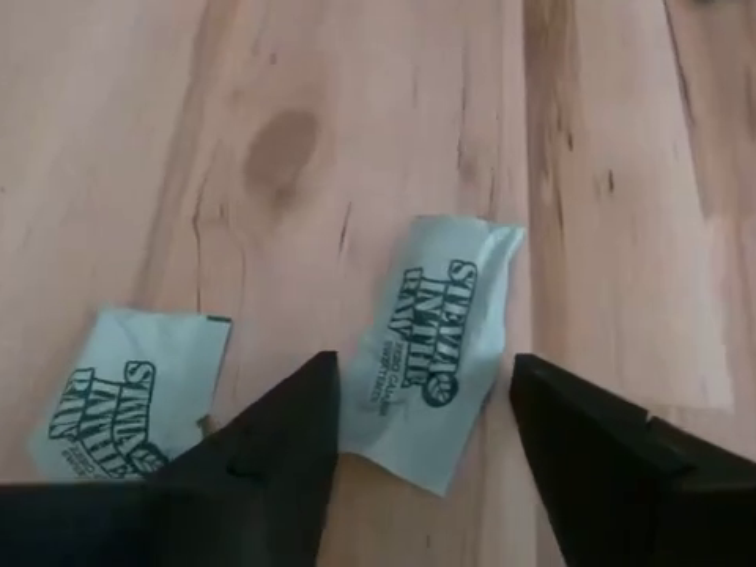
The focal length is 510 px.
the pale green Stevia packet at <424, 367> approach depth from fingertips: 0.6 cm
